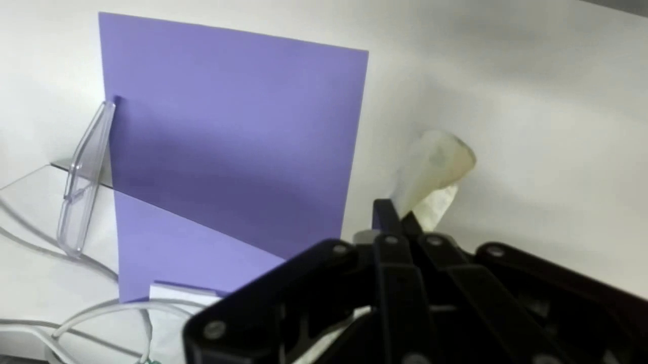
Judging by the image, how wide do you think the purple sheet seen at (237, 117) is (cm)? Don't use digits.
Twenty-five centimetres
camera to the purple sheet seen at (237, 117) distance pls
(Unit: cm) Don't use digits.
Thirty-nine centimetres
